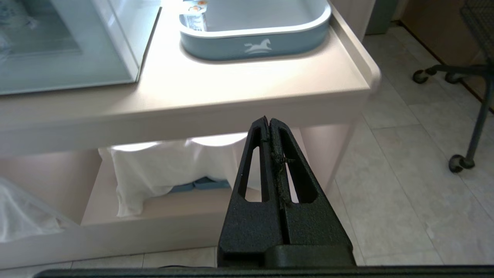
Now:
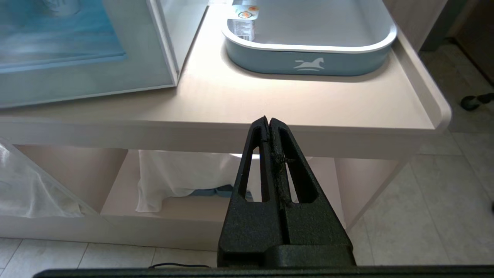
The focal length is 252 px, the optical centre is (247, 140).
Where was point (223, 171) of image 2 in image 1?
[198, 163]
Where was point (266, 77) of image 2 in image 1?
[221, 63]
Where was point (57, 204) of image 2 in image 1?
[33, 222]
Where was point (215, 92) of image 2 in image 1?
[175, 82]
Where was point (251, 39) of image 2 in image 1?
[203, 30]
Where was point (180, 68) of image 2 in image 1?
[139, 64]
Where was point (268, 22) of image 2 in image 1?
[217, 13]
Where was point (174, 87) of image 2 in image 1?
[135, 81]
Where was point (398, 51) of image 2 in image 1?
[336, 26]
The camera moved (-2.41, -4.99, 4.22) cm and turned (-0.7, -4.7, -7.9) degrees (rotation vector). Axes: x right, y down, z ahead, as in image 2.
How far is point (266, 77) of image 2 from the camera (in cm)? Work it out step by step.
In image 1: (221, 63)
Lens distortion: small
With the camera's turn undone = (221, 63) rotated by (0.7, 4.7, 7.9) degrees = (253, 58)
Shift in y = 58 - 77 = -19 px
Pixels from centre = 58 - 140 = -82 px
Depth = (focal length * move down - pixels from centre * move ahead) / shift = (252 * (-4.99) - (-82) * 4.22) / (-19) = (-1257.48 - (-346.04)) / (-19) = -911.44 / (-19) = 48.0 cm
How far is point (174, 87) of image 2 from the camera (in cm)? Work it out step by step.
In image 1: (135, 81)
Lens distortion: small
With the camera's turn undone = (135, 81) rotated by (0.7, 4.7, 7.9) degrees = (168, 67)
Shift in y = 67 - 87 = -20 px
Pixels from centre = 67 - 140 = -73 px
Depth = (focal length * move down - pixels from centre * move ahead) / shift = (252 * (-4.99) - (-73) * 4.22) / (-20) = (-1257.48 - (-308.06)) / (-20) = -949.42 / (-20) = 47.5 cm
